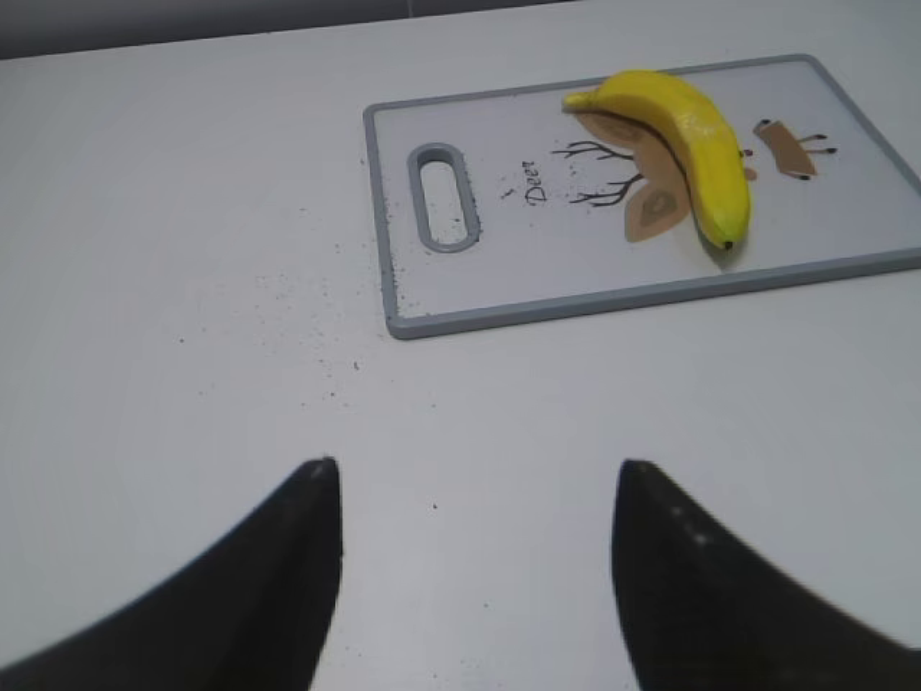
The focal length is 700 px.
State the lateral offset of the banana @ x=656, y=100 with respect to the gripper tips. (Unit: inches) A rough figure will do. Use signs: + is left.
-5
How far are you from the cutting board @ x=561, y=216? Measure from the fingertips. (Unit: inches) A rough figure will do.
15
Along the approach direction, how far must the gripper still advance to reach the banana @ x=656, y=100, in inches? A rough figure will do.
16
